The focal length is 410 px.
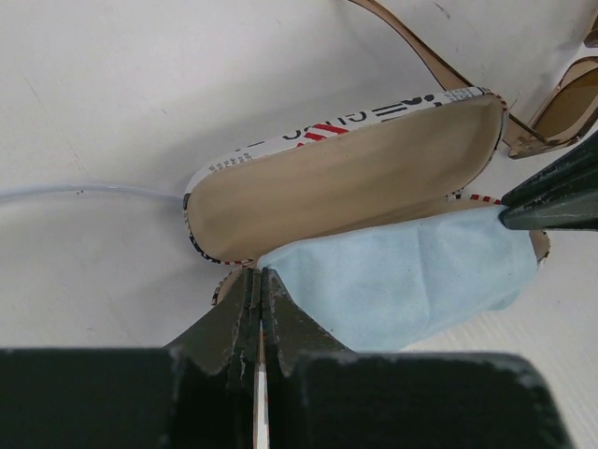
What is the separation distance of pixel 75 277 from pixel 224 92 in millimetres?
121

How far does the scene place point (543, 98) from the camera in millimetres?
253

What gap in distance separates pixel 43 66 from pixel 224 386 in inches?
8.37

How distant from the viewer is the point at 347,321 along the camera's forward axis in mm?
161

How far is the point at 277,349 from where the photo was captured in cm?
7.5

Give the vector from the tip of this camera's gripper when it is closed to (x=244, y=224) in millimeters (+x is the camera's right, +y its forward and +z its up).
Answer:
(-12, 36, 20)

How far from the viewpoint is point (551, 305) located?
24.6 centimetres

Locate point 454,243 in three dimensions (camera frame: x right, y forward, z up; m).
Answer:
(0.064, 0.173, -0.008)

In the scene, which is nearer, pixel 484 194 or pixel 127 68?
pixel 127 68

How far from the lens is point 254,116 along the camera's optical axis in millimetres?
214

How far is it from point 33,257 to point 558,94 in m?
0.300

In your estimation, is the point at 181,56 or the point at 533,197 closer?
the point at 533,197

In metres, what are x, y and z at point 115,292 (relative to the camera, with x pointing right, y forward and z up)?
(-0.091, 0.194, -0.034)

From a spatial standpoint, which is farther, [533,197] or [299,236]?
[299,236]

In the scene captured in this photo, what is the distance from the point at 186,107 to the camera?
207 millimetres

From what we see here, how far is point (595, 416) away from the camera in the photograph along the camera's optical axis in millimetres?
248

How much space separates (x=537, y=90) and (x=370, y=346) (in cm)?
19.3

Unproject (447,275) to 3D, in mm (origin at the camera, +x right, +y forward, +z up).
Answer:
(60, 171, -21)

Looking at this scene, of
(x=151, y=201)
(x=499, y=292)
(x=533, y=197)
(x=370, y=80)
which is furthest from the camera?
(x=370, y=80)

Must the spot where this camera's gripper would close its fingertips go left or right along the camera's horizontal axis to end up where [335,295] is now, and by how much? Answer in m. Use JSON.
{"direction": "right", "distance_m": 0.028}

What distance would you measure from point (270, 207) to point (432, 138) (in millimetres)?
84

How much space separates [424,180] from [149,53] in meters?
0.156

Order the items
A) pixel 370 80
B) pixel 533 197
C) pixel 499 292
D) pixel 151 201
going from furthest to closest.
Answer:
pixel 370 80 → pixel 151 201 → pixel 499 292 → pixel 533 197

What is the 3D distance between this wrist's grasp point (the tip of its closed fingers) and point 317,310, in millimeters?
26

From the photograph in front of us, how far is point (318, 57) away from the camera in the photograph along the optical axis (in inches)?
8.82

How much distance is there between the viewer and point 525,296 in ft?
0.797

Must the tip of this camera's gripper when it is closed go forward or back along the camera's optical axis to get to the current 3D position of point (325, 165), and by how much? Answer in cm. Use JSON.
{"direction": "forward", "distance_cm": 3.6}
